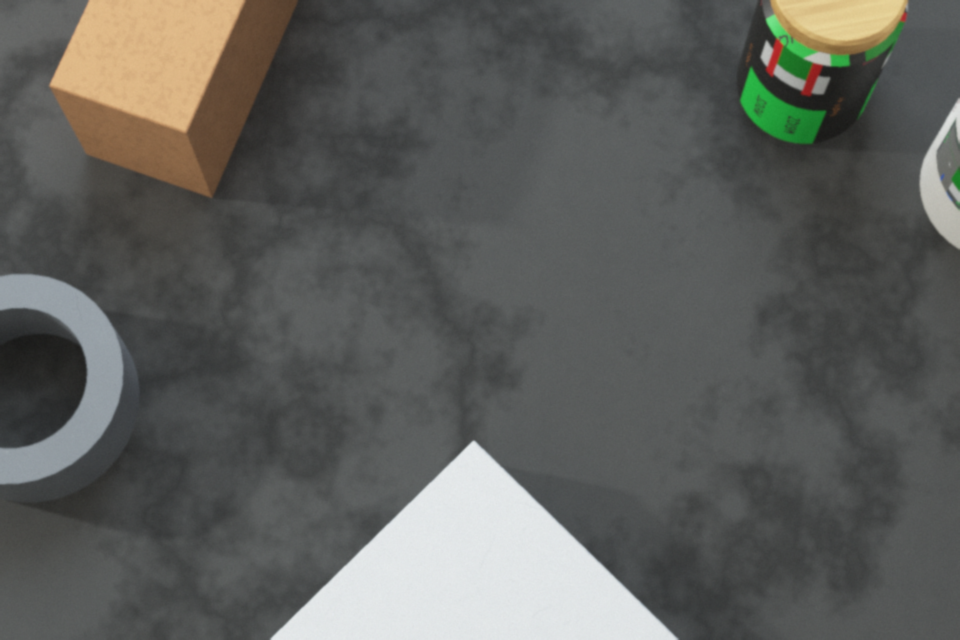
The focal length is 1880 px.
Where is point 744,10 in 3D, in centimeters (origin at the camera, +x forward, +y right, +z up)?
(108.7, 15.3, 17.9)

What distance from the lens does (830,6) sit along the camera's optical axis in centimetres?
94.5

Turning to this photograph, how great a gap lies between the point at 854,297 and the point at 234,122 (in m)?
0.357

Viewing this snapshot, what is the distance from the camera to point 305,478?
100.8cm

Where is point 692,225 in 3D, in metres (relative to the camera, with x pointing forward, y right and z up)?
(1.049, 0.119, 0.053)

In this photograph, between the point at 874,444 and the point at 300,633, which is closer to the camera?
the point at 300,633

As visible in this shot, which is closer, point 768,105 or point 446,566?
point 446,566

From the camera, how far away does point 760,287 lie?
1.038 metres

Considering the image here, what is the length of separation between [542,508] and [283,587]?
0.483ft

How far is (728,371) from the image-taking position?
102.4cm

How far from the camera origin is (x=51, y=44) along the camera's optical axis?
1.083 m

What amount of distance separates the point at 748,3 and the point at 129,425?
16.83 inches

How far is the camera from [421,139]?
1065 mm

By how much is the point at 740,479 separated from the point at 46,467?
0.365 m

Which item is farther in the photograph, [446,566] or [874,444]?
[874,444]

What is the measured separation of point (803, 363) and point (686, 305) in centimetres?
7.1

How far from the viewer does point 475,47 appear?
1.081 m

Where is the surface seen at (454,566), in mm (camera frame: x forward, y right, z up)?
(947, -13, -124)

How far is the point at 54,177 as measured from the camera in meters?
1.059

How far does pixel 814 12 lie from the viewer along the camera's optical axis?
3.098 ft

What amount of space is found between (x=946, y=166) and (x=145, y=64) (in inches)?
16.76
